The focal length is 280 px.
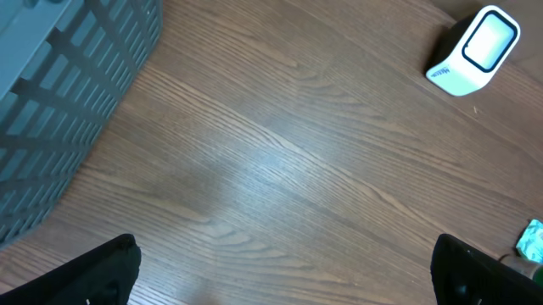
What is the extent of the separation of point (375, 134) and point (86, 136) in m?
0.425

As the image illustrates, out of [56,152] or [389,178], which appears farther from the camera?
[389,178]

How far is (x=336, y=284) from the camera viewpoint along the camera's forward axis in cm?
45.1

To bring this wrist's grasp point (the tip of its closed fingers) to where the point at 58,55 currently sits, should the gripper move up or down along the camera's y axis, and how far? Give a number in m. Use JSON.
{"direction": "up", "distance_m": 0.098}

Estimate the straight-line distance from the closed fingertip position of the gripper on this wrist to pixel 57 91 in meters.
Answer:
0.203

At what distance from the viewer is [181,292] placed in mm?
394

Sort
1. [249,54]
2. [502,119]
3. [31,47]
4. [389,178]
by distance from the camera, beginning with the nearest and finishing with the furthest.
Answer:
[31,47] < [249,54] < [389,178] < [502,119]

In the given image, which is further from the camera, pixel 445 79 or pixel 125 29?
pixel 445 79

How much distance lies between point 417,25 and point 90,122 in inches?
21.89

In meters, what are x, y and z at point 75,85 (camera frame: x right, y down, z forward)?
(-0.158, -0.055, 0.219)

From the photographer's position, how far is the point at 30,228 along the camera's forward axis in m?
0.301

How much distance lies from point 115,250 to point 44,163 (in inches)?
8.66

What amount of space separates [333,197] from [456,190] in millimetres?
255

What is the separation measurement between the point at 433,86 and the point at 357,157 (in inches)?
8.30

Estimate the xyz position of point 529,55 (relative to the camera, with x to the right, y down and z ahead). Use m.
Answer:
(0.503, -0.193, 0.537)

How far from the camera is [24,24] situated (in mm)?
154

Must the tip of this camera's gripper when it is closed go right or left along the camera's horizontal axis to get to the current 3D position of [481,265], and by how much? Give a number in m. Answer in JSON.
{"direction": "right", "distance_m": 0.051}

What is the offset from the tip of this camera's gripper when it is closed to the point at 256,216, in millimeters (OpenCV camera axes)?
(-24, 63, 329)

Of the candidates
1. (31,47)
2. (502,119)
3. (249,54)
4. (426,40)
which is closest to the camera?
(31,47)

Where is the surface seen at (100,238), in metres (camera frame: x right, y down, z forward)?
(-0.235, 0.116, 0.372)

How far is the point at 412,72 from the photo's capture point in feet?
1.656

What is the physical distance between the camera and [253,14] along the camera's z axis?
43.8 centimetres

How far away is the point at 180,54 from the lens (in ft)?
1.338

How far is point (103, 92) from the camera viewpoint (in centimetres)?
28.1

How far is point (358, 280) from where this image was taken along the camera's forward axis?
0.460m

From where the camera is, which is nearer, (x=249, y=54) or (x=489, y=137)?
(x=249, y=54)

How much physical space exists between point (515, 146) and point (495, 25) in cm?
25.9
